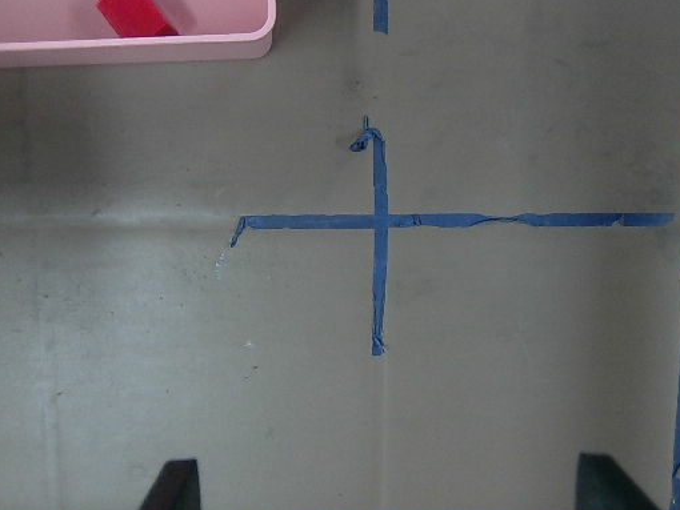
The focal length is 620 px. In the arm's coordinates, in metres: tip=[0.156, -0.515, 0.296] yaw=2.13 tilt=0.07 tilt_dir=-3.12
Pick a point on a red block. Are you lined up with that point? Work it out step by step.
Red block: at (127, 7)
Where the gripper would land: (341, 305)
Offset right in the image ≈ -0.135 m
Offset up in the image ≈ 0.206 m
Image right, in the arm's axes = (cos(yaw), sin(yaw)) = (cos(2.13), sin(2.13)) = (-0.531, 0.848)
Image up, in the arm's axes = (-sin(yaw), cos(yaw)) = (-0.848, -0.531)
Move = offset right × image right + offset up × image up = -0.135 × (-0.531, 0.848) + 0.206 × (-0.848, -0.531) = (-0.103, -0.224) m
New position = tip + move = (0.156, -0.515) + (-0.103, -0.224) = (0.053, -0.739) m
Length of the move = √((-0.103)² + (-0.224)²) = 0.247 m
Lined up (within 0.02 m)? 0.247 ≥ 0.02, so no
